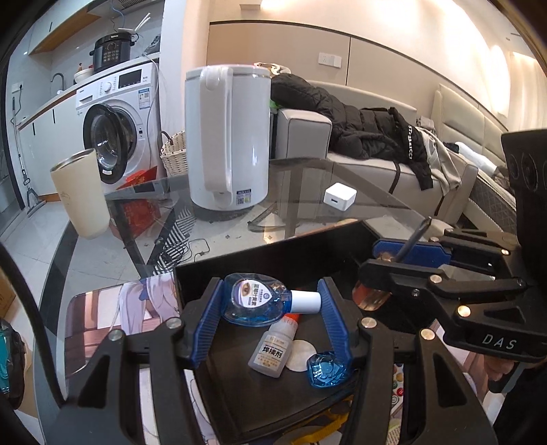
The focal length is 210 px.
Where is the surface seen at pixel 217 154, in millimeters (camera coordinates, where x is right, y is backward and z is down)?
(-62, -224, -84)

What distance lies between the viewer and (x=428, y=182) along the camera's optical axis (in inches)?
35.45

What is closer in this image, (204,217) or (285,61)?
(204,217)

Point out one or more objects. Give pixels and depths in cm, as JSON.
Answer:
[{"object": "blue teardrop-shaped eye-drop bottle", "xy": [253, 303], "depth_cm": 10.2}, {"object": "black plastic tray", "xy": [239, 404], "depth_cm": 11.4}]

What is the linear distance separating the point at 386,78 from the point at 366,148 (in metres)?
0.938

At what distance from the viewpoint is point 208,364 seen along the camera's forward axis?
131 mm

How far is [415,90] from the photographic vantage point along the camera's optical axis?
1.181m

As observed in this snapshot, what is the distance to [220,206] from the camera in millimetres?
322

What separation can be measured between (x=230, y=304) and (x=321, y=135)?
81.4 centimetres

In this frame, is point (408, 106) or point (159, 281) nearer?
point (159, 281)

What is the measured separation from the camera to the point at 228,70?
0.178 metres

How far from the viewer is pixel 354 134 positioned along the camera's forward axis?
0.873 m

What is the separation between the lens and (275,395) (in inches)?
4.80

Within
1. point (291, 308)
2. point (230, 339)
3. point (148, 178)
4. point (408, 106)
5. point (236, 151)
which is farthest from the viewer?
point (408, 106)

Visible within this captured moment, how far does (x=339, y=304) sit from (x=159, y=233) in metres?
0.271

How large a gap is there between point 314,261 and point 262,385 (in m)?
0.120

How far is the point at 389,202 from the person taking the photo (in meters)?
0.405

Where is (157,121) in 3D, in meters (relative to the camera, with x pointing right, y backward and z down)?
(-0.595, -0.869, -0.548)
